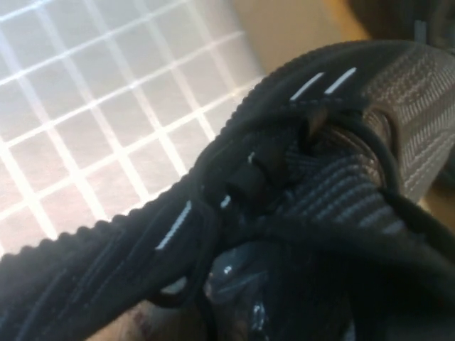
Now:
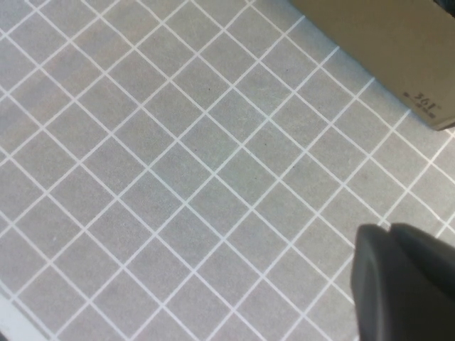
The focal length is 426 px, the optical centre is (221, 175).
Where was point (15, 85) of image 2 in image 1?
out of view
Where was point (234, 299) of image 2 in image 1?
out of view
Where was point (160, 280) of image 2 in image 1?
out of view
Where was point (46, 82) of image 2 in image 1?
out of view
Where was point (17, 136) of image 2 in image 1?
out of view
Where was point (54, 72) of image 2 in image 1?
out of view
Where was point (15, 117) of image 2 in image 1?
out of view
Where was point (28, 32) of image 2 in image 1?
out of view
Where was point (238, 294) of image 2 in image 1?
out of view
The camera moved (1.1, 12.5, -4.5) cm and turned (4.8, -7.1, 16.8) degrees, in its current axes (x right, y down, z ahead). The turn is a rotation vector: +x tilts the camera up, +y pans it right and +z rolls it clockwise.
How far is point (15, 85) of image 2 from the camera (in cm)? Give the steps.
In image 1: out of view, so can't triangulate
Estimated depth ≈ 40.6 cm
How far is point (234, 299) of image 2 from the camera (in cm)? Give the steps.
In image 1: out of view, so can't triangulate
Estimated depth ≈ 37.8 cm
